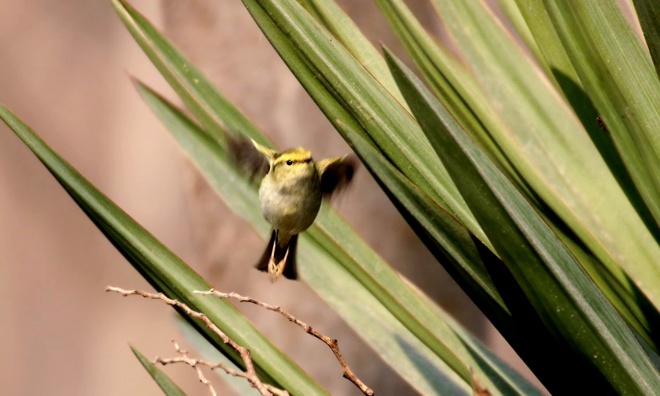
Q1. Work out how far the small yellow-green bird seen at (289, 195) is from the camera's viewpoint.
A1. 0.631 m.

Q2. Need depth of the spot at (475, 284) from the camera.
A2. 0.501 m.

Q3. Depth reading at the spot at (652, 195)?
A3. 0.565 m.

